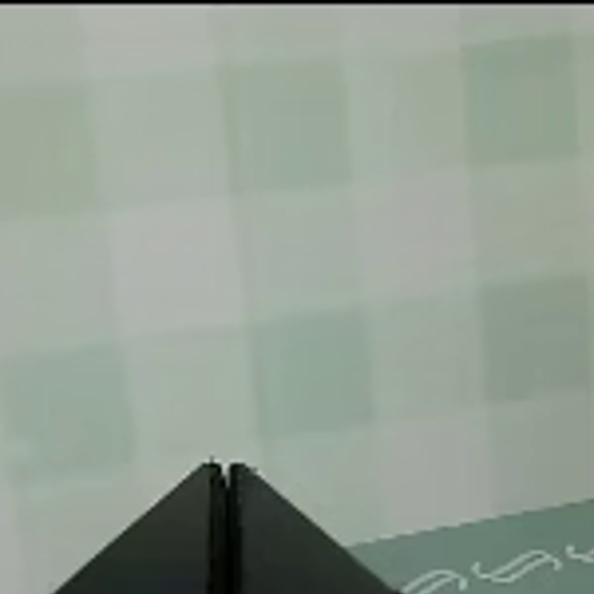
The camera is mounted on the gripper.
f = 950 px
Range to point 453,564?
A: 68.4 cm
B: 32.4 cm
B
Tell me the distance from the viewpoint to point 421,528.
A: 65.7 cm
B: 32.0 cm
B
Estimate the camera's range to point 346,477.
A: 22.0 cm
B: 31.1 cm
B
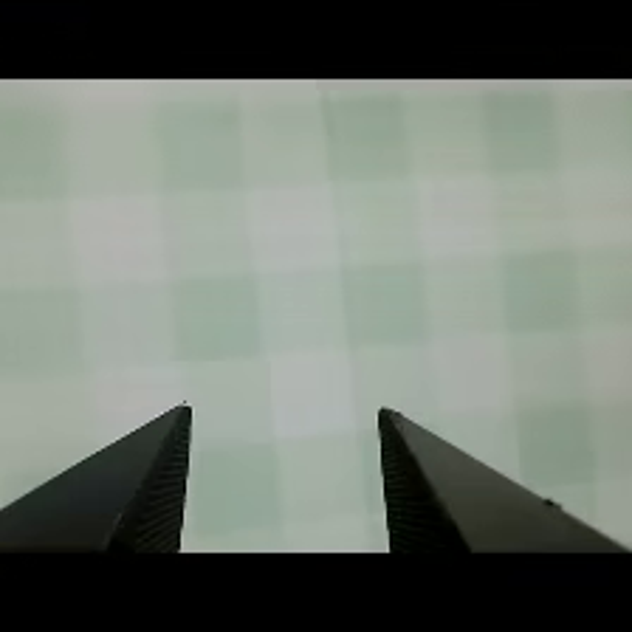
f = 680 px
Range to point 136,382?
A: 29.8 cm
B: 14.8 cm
A
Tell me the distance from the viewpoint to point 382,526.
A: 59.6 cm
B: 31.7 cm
B
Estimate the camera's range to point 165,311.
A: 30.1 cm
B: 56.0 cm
A
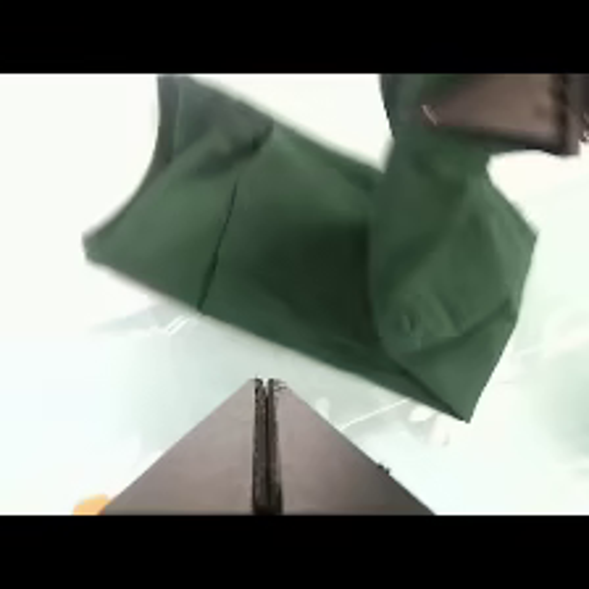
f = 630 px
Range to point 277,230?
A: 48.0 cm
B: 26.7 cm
A
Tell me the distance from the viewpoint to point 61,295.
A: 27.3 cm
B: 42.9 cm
B
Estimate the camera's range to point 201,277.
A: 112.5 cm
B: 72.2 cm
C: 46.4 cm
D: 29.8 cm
C
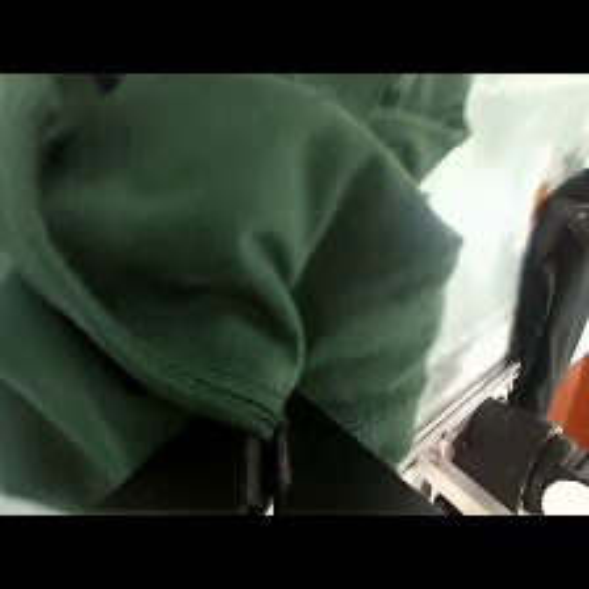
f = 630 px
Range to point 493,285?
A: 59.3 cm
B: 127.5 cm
A
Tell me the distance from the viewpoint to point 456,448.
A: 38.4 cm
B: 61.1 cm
B
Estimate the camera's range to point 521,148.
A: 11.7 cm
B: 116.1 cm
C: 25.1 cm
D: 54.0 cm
D
